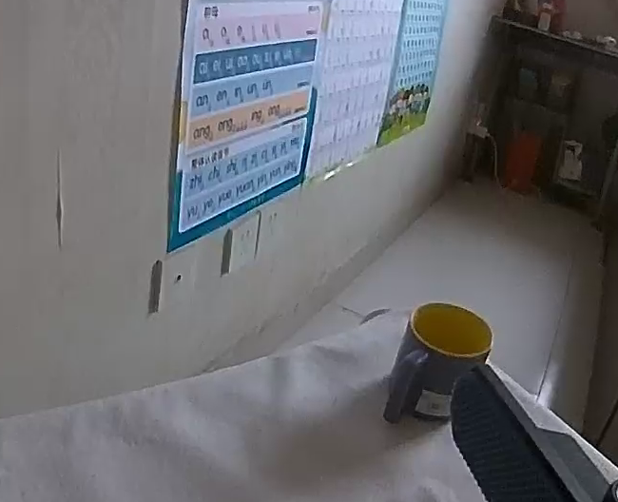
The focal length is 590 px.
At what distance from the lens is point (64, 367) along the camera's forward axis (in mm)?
706

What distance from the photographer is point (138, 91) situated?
649 mm

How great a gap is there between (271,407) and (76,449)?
6.99 inches

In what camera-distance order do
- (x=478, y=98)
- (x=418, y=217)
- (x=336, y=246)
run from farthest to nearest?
(x=478, y=98)
(x=418, y=217)
(x=336, y=246)

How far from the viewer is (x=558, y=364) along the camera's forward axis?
55.50 inches

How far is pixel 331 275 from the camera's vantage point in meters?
1.463

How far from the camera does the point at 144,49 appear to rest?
2.063 ft

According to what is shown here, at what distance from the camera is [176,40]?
0.670m

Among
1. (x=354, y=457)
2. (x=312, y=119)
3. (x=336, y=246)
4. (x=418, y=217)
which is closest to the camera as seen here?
(x=354, y=457)

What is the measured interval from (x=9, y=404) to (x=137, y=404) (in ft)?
0.879

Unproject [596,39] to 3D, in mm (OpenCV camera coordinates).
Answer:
(1259, -858, 2160)

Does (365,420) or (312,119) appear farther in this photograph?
(312,119)

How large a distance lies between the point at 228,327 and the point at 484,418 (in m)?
1.006

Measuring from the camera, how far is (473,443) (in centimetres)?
10.4

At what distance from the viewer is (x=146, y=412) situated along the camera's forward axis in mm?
481

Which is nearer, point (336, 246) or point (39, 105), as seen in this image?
point (39, 105)

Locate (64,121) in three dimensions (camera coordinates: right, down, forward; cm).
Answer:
(-25.5, -13.6, 56.5)

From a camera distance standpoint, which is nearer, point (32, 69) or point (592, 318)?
point (32, 69)

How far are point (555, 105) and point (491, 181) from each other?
457mm

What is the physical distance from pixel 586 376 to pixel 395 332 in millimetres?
984

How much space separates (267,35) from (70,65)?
1.237 feet

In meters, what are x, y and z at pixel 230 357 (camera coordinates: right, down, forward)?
(-0.151, 0.212, 1.132)

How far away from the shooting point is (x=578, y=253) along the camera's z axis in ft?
6.663
